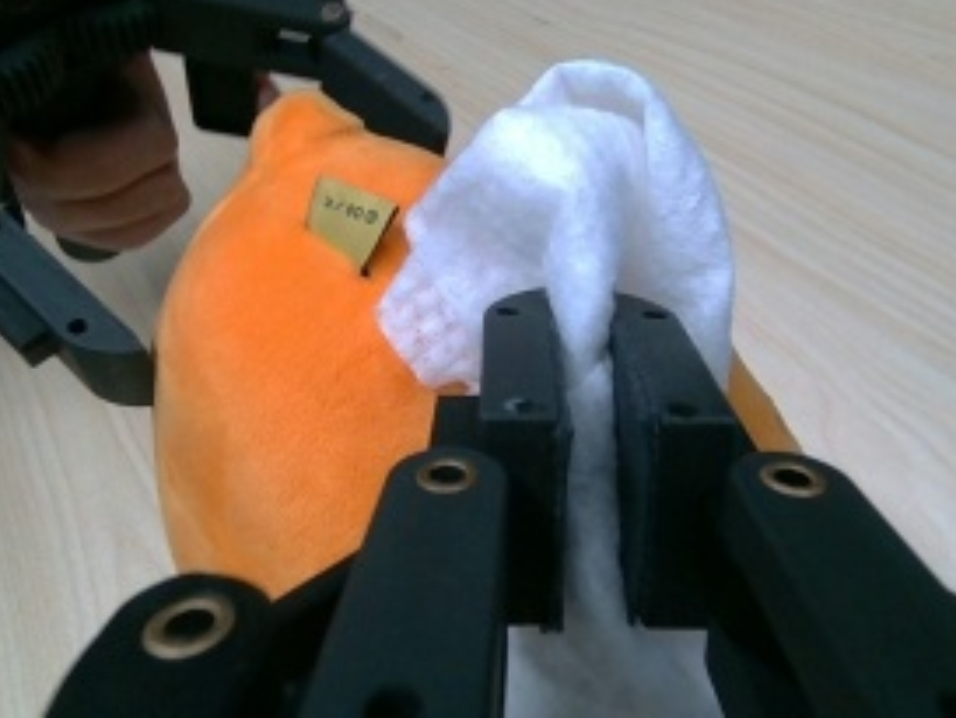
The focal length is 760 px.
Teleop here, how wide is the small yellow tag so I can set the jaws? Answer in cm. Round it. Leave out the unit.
1
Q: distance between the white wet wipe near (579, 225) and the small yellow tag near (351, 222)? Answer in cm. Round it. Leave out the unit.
4
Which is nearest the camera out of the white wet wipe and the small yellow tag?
white wet wipe
